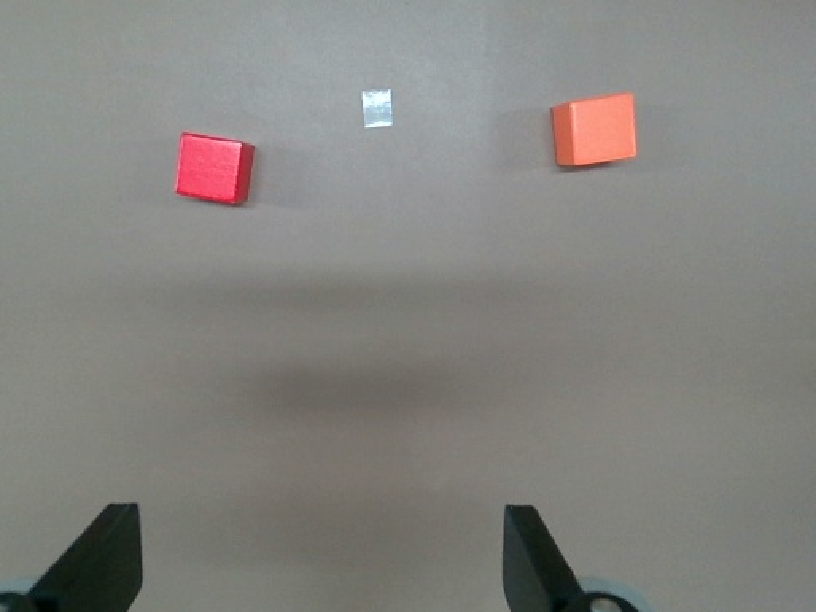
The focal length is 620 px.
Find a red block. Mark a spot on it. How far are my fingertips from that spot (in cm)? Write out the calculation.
Where the fingertips would meet: at (324, 519), depth ≈ 16.4 cm
Red block: at (215, 167), depth ≈ 48.8 cm
Forward = object depth - fingertip depth = 48.8 - 16.4 = 32.4 cm
Right of the fingertips ≈ -10.6 cm
Down from the fingertips ≈ -15.7 cm
Straight-line distance = √(forward² + right² + down²) = √(32.4² + (-10.6)² + (-15.7)²) = 37.5 cm
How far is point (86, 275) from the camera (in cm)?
54.8
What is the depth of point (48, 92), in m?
0.516
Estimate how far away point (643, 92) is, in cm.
51.4
